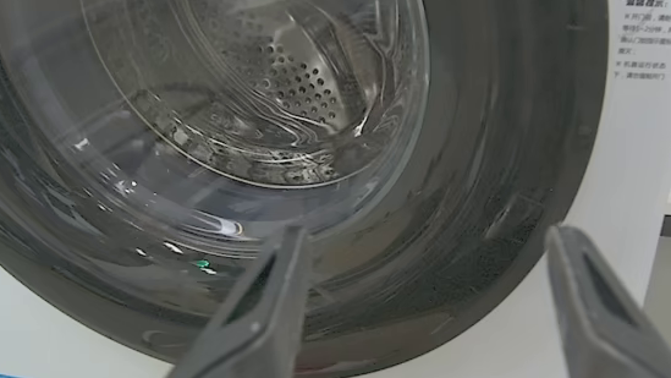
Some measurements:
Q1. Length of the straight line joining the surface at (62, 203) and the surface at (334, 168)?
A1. Approximately 8.5 in

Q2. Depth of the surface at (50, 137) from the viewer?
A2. Approximately 19.6 in

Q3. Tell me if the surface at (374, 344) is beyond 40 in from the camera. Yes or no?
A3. No

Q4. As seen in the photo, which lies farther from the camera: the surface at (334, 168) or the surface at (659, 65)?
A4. The surface at (334, 168)

